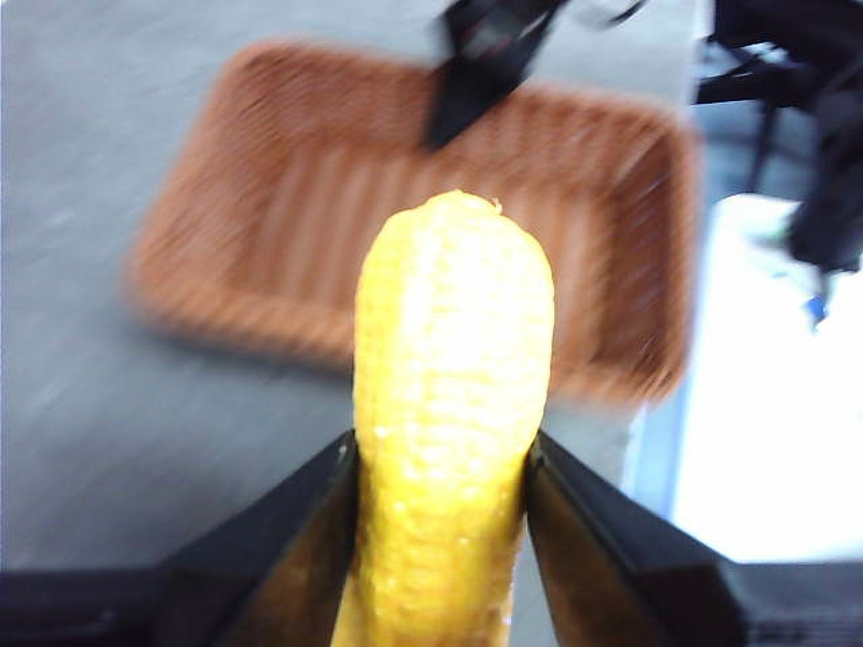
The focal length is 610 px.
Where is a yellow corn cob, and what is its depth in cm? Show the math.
Pixel: (453, 293)
Edge pixels: (355, 416), (537, 428)
Apparent size = √((537 − 355)² + (428 − 416)²) = 182 px
Actual size ≈ 3.6 cm
Depth = focal length × actual size ÷ apparent size = 610 × 3.6 ÷ 182 = 12.1 cm
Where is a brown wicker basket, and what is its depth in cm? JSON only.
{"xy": [301, 155], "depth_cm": 50.2}
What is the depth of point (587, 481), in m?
0.112
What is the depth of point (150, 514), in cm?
39.8
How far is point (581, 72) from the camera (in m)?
0.596
